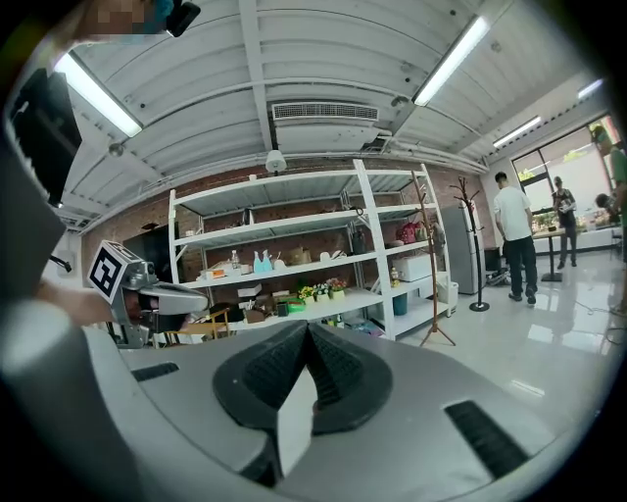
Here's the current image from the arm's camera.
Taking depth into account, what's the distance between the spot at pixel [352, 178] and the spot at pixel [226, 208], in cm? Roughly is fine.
about 154 cm
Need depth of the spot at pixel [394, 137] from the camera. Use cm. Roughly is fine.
about 171 cm
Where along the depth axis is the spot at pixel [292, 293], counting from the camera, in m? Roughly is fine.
about 1.72 m
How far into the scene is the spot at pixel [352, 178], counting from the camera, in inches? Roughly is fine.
about 60 in
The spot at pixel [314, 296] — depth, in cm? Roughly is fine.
about 155 cm
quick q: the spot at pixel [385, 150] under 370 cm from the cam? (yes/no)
yes
